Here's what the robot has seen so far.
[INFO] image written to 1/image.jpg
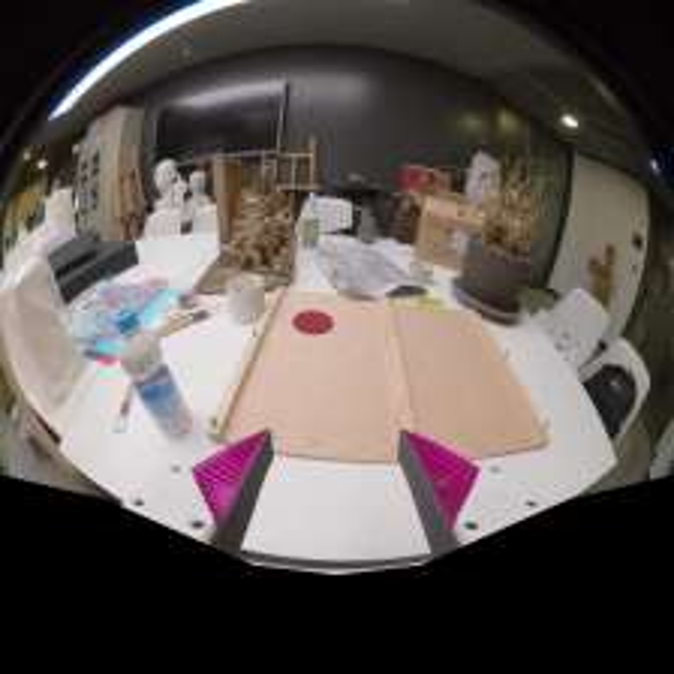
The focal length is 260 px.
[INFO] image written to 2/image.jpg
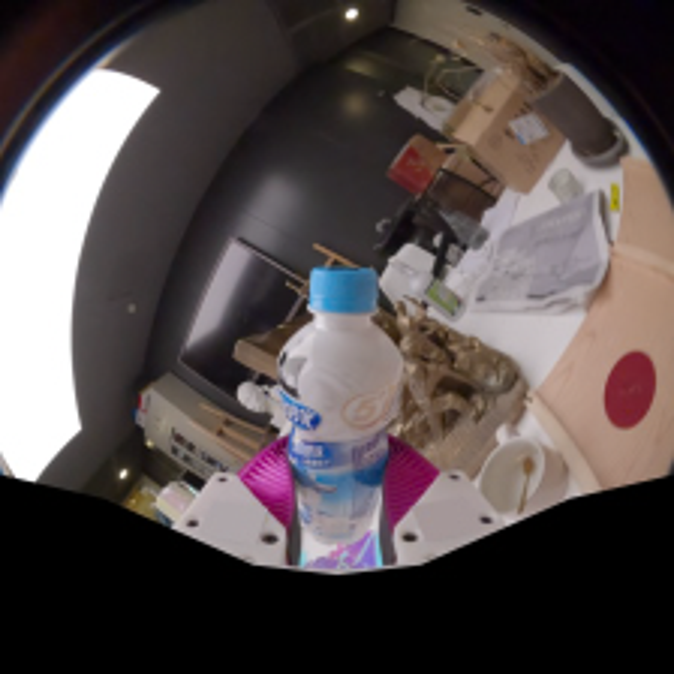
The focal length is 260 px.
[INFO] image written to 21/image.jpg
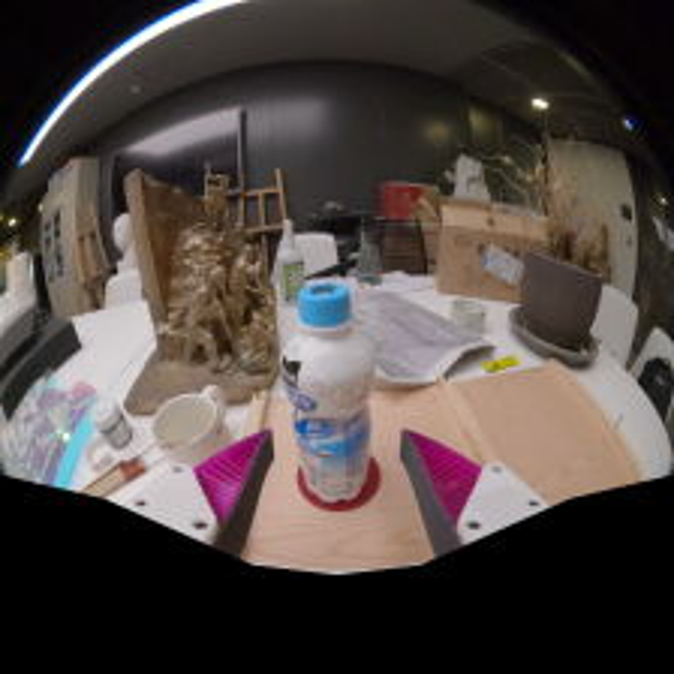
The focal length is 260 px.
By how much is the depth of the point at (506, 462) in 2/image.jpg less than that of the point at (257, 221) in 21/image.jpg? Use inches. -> 71.6
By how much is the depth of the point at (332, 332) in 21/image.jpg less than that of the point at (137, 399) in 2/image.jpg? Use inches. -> 104.9
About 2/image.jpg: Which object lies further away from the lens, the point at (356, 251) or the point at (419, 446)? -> point at (356, 251)
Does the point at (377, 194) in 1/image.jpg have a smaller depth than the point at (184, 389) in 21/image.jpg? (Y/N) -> N
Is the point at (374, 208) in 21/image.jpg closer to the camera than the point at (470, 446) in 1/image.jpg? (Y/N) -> N
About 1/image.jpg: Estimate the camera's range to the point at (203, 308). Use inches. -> 23.5
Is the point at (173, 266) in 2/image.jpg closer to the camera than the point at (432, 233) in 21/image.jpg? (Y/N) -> N
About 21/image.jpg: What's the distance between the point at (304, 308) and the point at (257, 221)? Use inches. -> 88.0
